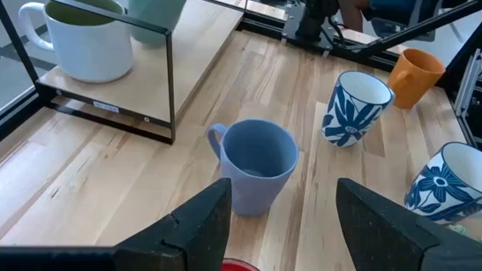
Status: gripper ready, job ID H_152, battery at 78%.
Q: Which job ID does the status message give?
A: The job ID is H_152.
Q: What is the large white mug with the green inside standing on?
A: It is standing on a small wooden shelf with a black metal frame.
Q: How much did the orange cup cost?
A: The photo can't show what the orange cup cost, so I can't tell.
Q: Jaw opening for the blue-grey mug at (258, 164), in millimeters? Just the number.
A: 93
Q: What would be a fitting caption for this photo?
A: A gripper reaches toward a group of mugs and cups on a wooden table.
